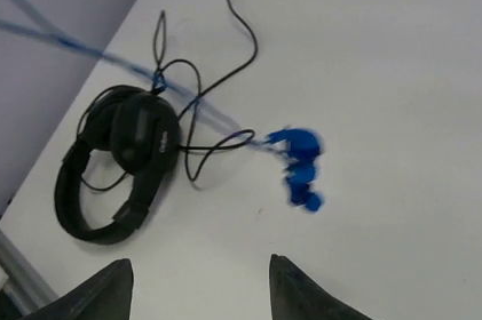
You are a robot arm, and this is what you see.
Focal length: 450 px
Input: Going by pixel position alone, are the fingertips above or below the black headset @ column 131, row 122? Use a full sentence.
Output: In the shot, the fingertips are below the black headset @ column 131, row 122.
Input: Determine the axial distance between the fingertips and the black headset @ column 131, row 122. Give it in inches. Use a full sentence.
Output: The gripper's remaining advance to be level with the black headset is 10.6 inches.
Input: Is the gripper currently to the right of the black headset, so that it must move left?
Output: yep
